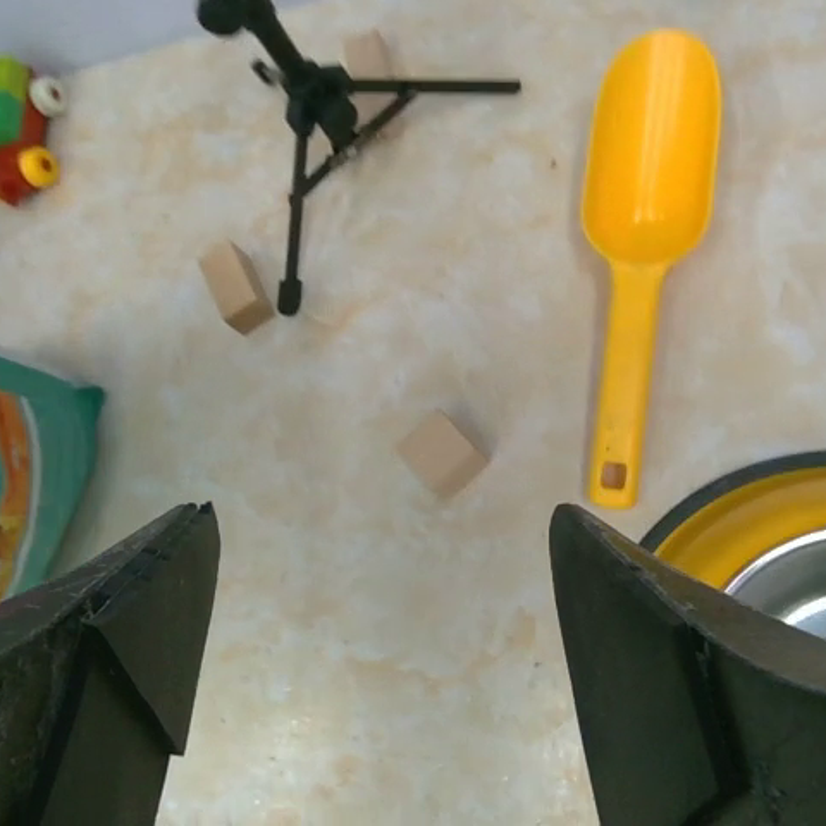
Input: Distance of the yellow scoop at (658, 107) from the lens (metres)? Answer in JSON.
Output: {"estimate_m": 0.35}
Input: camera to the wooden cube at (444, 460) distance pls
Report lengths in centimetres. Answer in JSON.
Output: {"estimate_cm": 36}
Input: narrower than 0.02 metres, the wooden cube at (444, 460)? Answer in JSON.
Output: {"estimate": false}
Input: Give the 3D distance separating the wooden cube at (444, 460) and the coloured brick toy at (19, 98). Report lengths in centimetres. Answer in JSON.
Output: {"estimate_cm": 45}
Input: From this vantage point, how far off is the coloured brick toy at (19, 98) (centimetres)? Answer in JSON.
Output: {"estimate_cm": 56}
